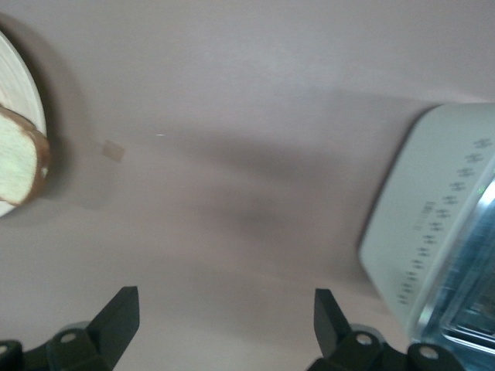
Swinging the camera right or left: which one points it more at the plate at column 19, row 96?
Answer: left
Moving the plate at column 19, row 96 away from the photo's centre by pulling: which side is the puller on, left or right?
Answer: left
